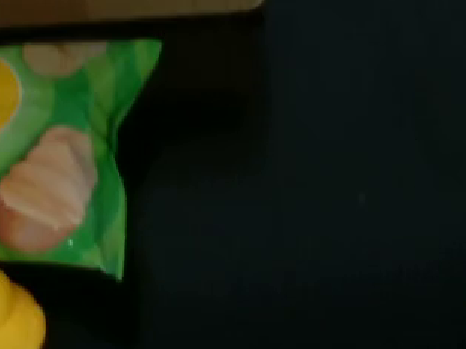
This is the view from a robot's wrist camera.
(1) For a 5.6cm opening, is the beige snack near (42,199) narrow enough? (yes/no)
Solution: yes
(2) How long does the beige snack near (42,199) measure from end to end?
Solution: around 5.5cm
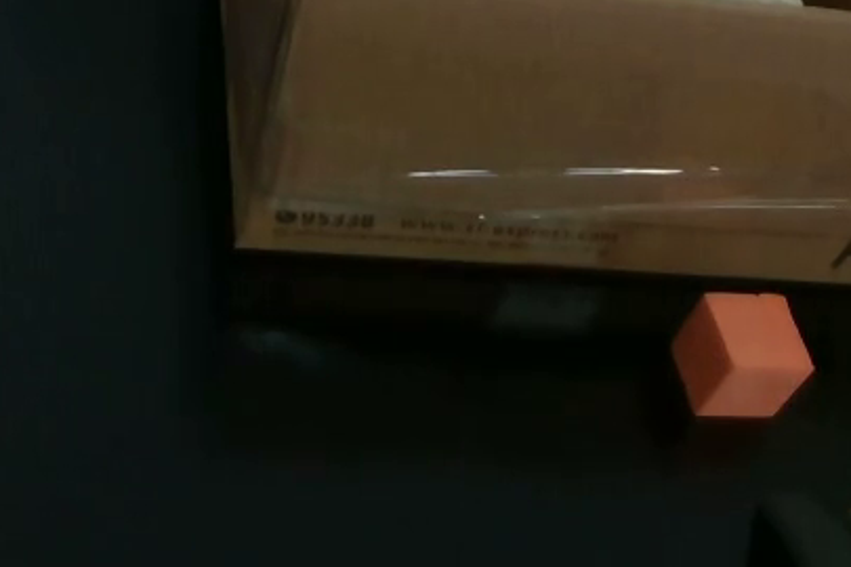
(3) For a 10cm opening, is the orange block narrow enough? (yes/no)
Solution: yes
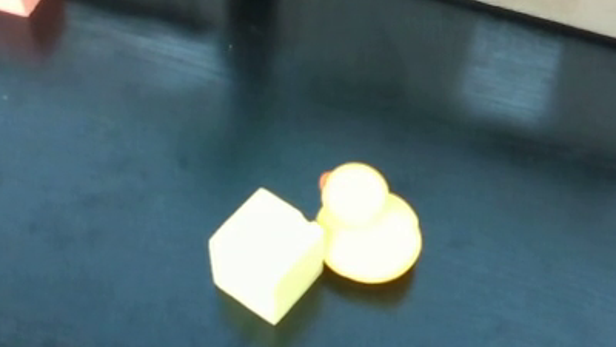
(4) For a 7.6cm opening, is the yellow cube narrow enough? (yes/no)
Solution: yes
